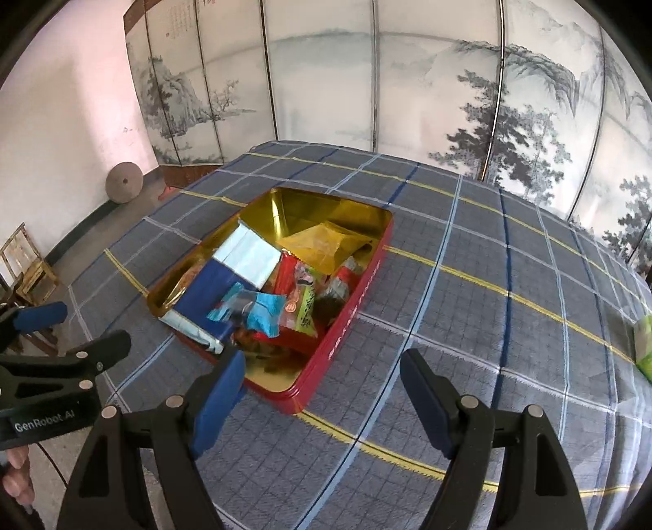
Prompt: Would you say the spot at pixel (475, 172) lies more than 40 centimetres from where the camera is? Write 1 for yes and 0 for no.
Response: 1

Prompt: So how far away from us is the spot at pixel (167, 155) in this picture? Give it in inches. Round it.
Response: 63 inches.

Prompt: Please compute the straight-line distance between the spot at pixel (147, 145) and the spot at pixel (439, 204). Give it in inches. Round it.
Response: 124 inches.

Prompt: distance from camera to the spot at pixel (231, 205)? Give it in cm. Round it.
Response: 40 centimetres.

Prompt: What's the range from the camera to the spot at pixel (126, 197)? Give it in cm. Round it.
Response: 200 centimetres.

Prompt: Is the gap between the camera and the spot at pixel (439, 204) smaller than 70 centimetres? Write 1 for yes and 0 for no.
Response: 1

